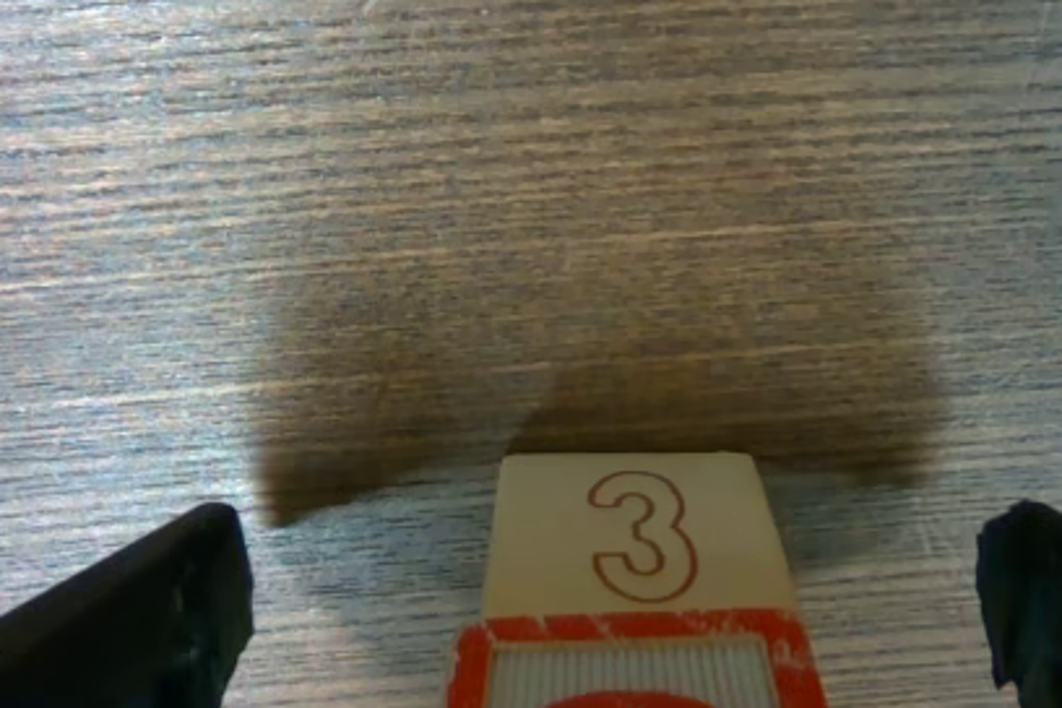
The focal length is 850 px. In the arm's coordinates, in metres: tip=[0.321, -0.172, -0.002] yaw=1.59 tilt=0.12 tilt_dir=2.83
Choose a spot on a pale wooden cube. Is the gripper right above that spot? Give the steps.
Pale wooden cube: pixel (633, 558)
Spot straight below the gripper: (618, 496)
Error right in the picture ≈ 0.001 m
Error up in the picture ≈ 0.007 m, after correcting for the viewing angle (in raw pixels, the point is below the landing spot)
Picture right, in the arm's axes = (cos(yaw), sin(yaw)) = (cos(1.59), sin(1.59)) = (-0.019, 1.000)
Picture up, in the arm's axes = (-sin(yaw), cos(yaw)) = (-1.000, -0.019)
Move = error right · picture right + error up · picture up = 0.001 · (-0.019, 1.000) + 0.007 · (-1.000, -0.019) = (-0.007, 0.001) m
Target = tip + move = (0.321, -0.172) + (-0.007, 0.001) = (0.314, -0.171) m
Length of the move = √((-0.007)² + 0.001²) = 0.007 m
Lined up (within 0.02 m)? 0.007 < 0.02, so yes
